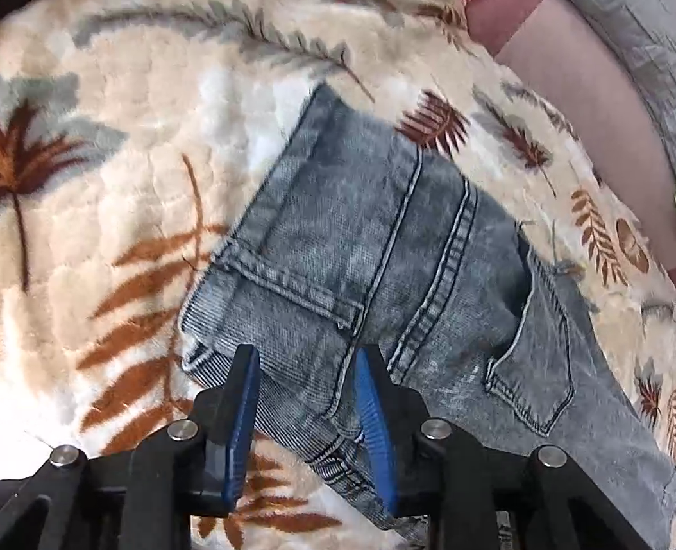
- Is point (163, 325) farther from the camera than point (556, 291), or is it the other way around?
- point (556, 291)
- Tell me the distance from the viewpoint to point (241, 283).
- about 0.147m
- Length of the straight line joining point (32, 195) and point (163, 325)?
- about 0.087m
